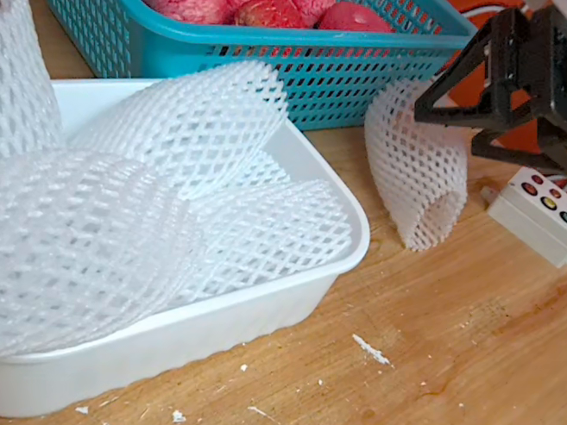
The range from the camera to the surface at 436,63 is 54.6 cm.
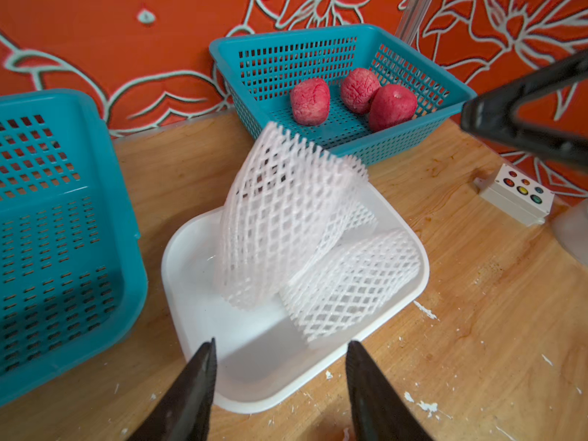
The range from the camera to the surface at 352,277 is 22.5 cm.
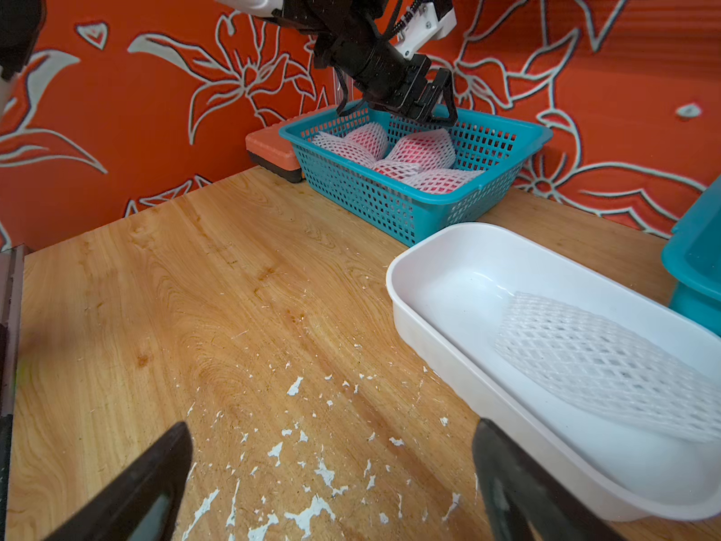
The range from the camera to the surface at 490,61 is 53.3 cm.
